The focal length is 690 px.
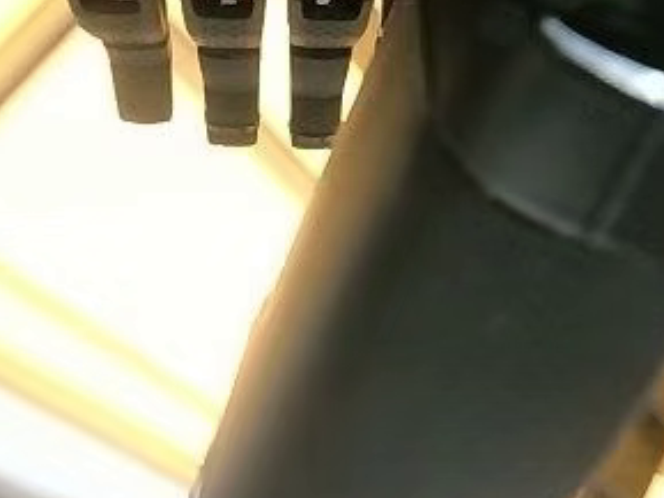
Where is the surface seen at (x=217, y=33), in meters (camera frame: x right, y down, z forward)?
(-0.023, -0.044, 0.139)

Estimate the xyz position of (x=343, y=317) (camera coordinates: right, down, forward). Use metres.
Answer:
(0.001, 0.006, 0.064)

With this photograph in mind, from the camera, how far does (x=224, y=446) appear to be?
81 millimetres

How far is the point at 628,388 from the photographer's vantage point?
64mm

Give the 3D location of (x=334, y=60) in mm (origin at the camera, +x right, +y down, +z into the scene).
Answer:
(0, -40, 146)

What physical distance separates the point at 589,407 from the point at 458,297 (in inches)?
0.64

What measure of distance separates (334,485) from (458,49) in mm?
42

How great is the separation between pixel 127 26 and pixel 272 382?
8.2cm

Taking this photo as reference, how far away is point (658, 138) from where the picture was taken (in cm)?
5.2

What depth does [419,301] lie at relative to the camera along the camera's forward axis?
61 mm

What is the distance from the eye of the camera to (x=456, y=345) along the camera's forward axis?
0.205ft

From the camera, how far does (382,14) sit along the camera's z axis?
123mm

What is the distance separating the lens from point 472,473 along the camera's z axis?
68 millimetres

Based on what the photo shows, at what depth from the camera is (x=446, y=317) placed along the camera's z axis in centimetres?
6.1

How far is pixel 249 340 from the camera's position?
3.15 inches

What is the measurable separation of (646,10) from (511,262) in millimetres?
22
